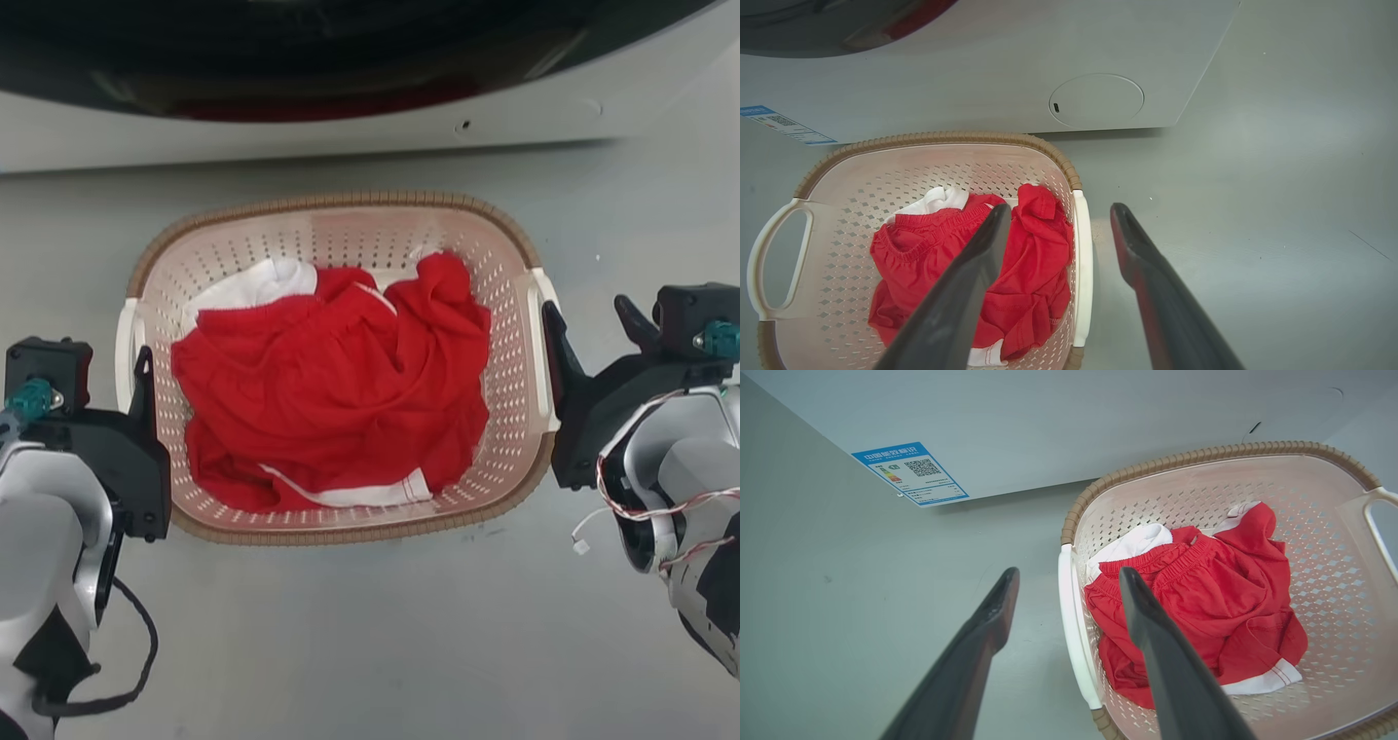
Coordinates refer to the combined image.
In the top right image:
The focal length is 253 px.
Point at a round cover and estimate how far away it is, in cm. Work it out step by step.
Pixel: (1096, 100)
Edges: (1048, 102), (1144, 102)
Span in the image = 1144 - 1048 = 96 px
True span ≈ 11.0 cm
Depth = focal length * true span / span in the image = 253 * 11.0 / 96 = 29.0 cm
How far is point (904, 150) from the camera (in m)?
0.264
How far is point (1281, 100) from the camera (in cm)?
34.2
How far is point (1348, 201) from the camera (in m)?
0.281
